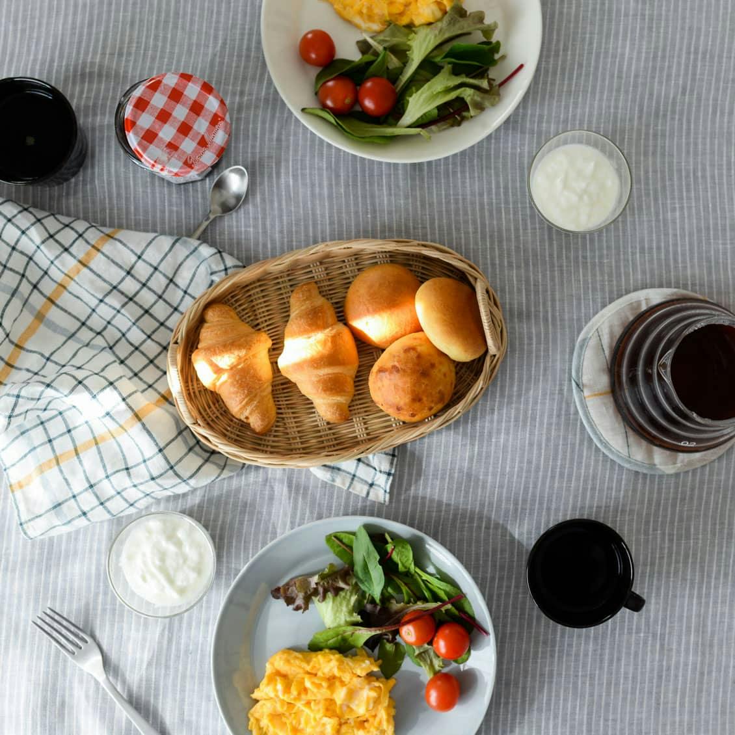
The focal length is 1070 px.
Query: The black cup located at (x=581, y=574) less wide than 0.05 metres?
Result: No
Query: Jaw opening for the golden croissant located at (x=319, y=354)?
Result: The width across the golden croissant located at (x=319, y=354) works out to 0.064 metres.
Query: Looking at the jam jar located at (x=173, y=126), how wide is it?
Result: The true width of the jam jar located at (x=173, y=126) is 0.085 metres.
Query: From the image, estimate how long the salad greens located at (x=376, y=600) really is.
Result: Lengthwise, the salad greens located at (x=376, y=600) comes in at around 0.162 metres.
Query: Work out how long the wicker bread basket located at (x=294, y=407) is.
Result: Taking its longest dimension, the wicker bread basket located at (x=294, y=407) measures about 0.279 metres.
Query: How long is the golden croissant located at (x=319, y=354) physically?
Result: At its longest, the golden croissant located at (x=319, y=354) measures roughly 0.114 metres.
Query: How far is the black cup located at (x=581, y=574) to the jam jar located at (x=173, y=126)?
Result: The 3D distance between the black cup located at (x=581, y=574) and the jam jar located at (x=173, y=126) comes to 0.489 metres.
